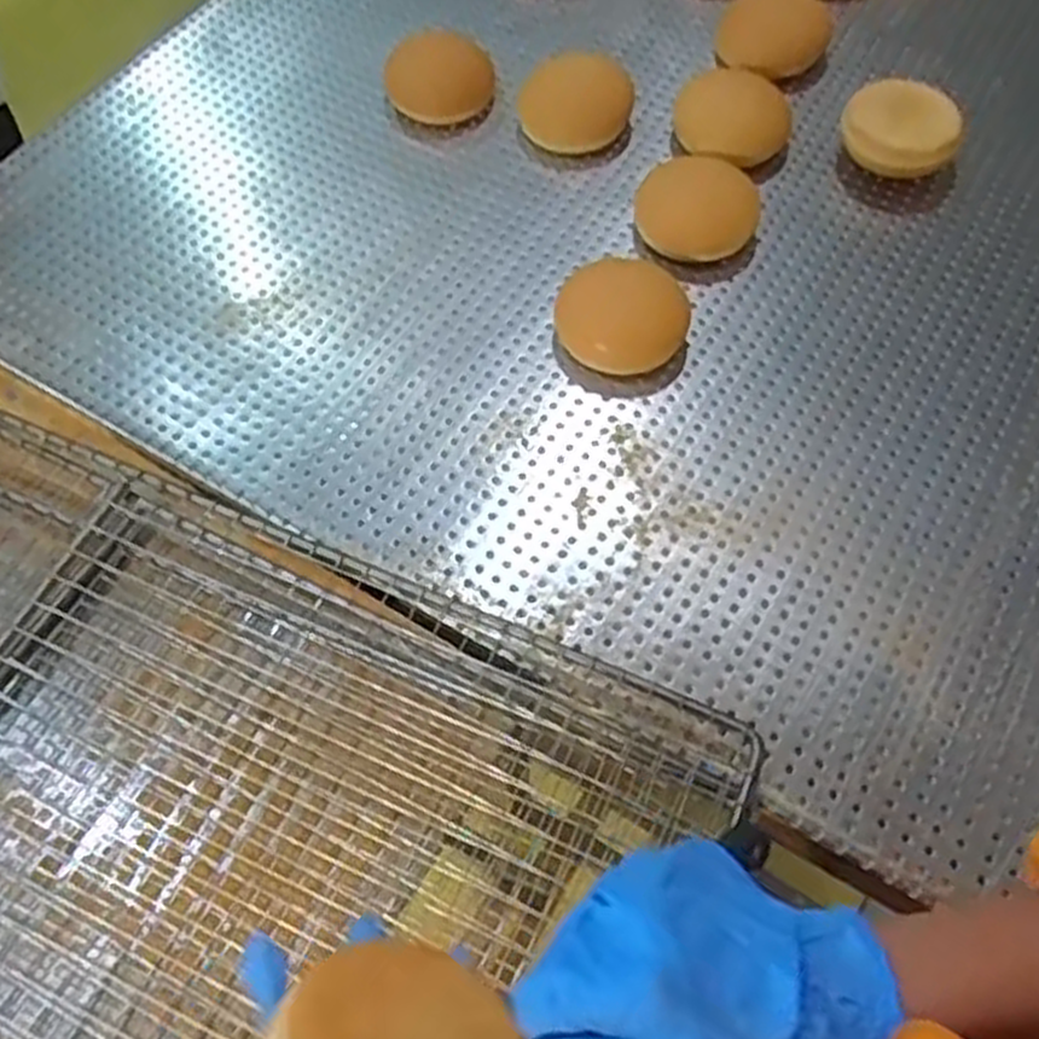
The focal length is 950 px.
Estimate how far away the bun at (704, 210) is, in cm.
78.7
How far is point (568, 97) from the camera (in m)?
0.839
